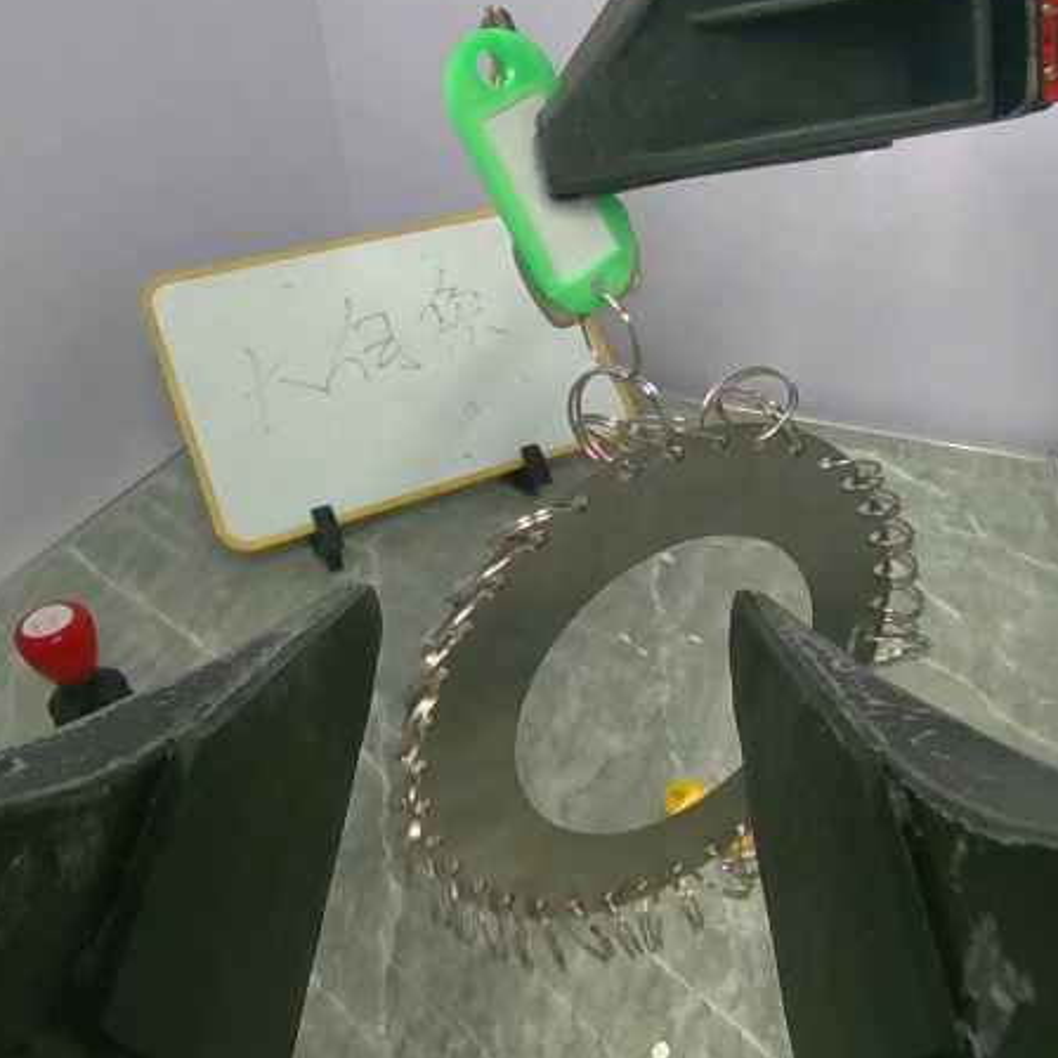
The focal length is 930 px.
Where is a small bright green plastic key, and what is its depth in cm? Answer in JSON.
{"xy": [577, 246], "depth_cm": 16.6}
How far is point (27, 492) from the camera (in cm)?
62.6
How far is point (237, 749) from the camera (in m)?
0.094
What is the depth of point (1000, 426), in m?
0.728
